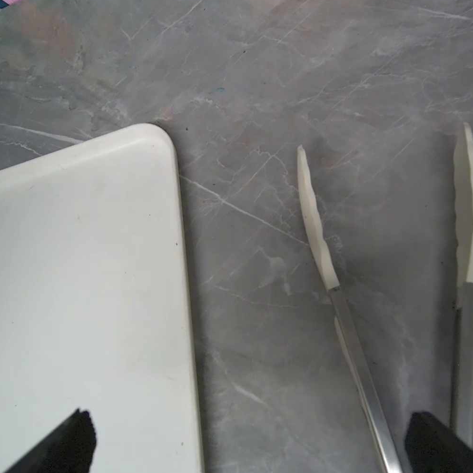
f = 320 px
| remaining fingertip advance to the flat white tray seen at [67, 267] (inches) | 6.3 |
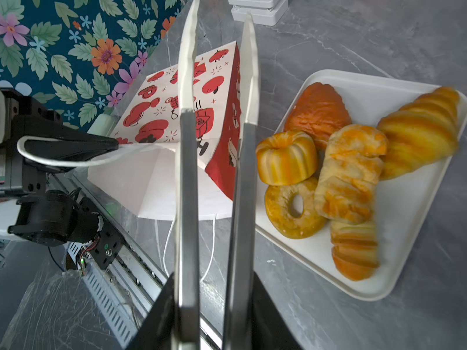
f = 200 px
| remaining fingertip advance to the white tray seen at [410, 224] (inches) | 5.1 |
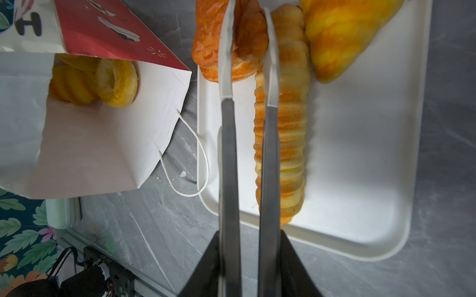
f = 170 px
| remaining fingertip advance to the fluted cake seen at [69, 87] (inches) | 10.2 |
